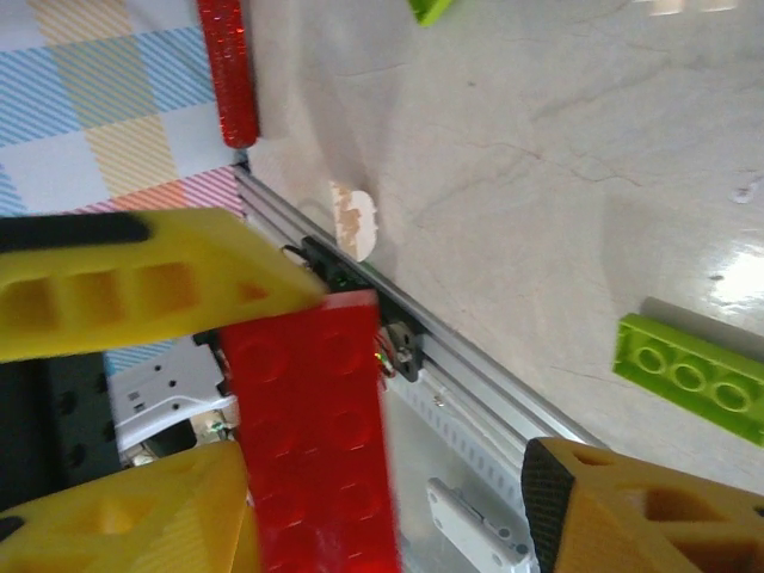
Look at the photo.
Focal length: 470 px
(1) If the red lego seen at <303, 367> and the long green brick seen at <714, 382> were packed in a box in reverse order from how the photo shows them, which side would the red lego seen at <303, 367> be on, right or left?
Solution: Right.
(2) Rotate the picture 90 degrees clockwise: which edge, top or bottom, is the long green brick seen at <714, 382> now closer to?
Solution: Bottom.
